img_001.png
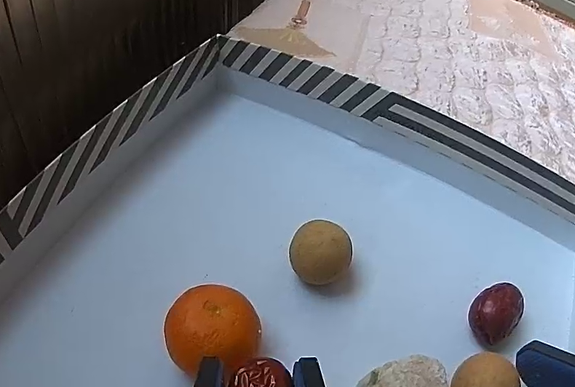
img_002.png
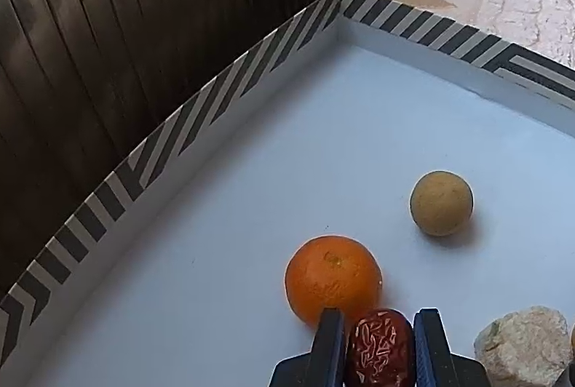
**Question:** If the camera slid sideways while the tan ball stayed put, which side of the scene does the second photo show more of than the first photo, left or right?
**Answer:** Left.

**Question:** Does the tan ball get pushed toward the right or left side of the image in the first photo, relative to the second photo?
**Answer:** Left.

